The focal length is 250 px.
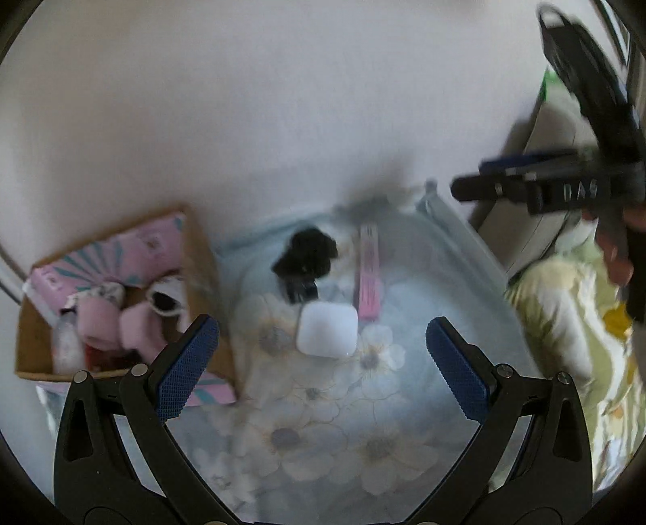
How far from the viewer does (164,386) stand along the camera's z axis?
6.2cm

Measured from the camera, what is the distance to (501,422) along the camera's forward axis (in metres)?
0.04

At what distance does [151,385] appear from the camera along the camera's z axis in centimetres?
6.0

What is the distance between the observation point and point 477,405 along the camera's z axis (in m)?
0.06

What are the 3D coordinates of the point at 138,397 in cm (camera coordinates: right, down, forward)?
(-5.5, 4.0, 5.2)

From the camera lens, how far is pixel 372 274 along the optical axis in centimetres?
29.7

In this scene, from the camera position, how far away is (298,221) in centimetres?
35.2

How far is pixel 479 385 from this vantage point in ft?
0.20

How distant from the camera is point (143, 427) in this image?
42 mm

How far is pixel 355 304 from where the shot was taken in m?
0.28
